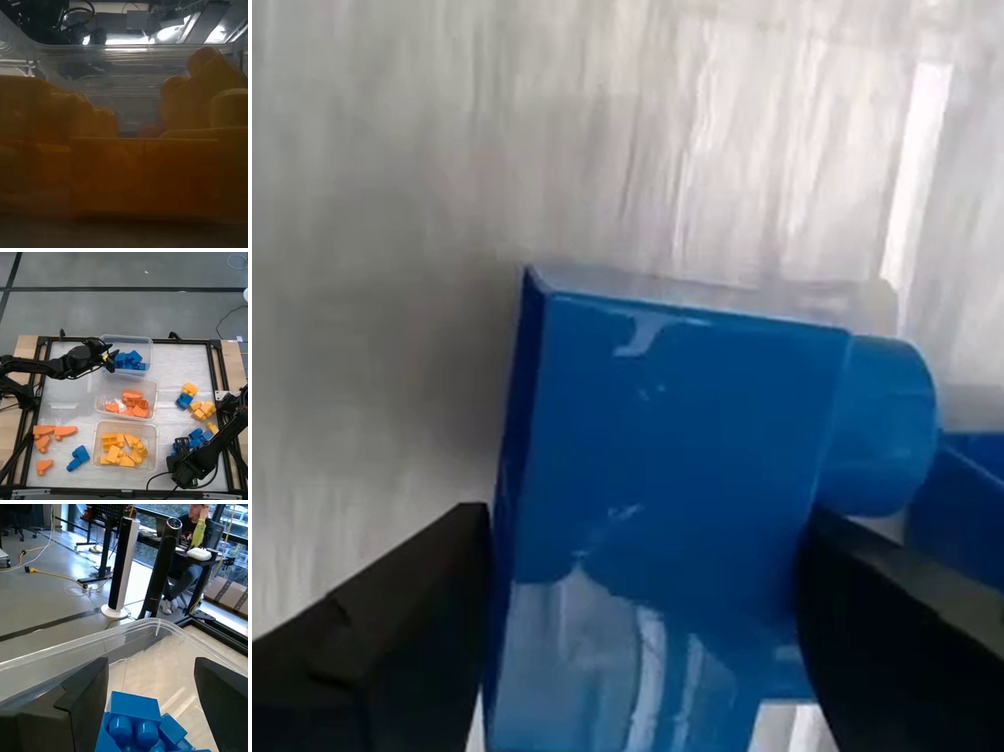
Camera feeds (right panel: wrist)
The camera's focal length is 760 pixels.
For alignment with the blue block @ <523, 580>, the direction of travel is left.
